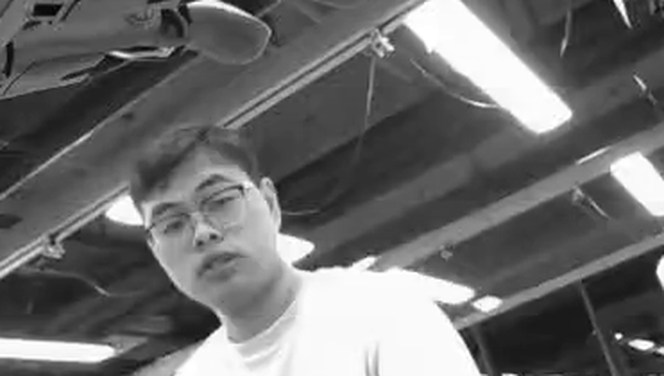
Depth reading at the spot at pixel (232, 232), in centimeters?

98.8 centimetres

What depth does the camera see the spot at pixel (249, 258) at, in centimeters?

100.2 centimetres

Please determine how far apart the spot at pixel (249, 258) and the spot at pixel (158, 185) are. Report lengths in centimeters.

14.7 centimetres

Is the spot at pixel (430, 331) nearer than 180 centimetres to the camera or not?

yep

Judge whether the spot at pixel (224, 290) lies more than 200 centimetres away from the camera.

nope

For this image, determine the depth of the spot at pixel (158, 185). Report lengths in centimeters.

98.7 centimetres

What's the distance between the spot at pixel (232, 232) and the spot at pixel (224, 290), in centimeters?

8.2 centimetres

